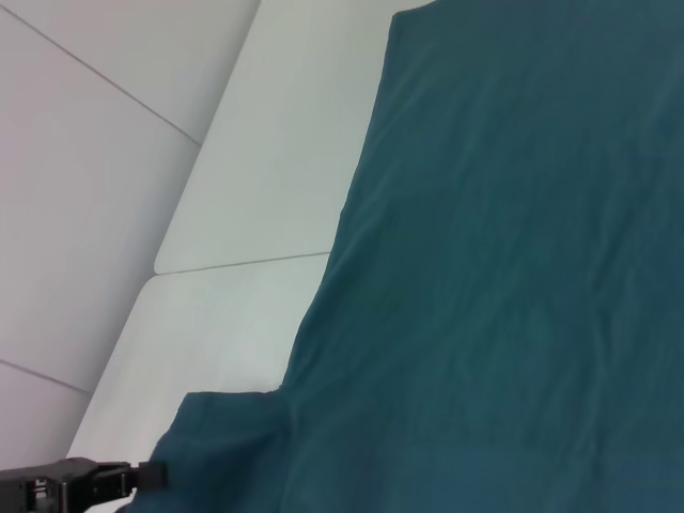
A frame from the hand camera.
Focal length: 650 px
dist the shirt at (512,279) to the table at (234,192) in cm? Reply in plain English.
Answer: Between the shirt at (512,279) and the table at (234,192), the distance is 43.9 centimetres.
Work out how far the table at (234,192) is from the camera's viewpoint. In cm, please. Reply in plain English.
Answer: The camera's distance to the table at (234,192) comes out to 78.2 centimetres.
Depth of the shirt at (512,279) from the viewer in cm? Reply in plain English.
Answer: The distance from the camera to the shirt at (512,279) is 43.2 centimetres.
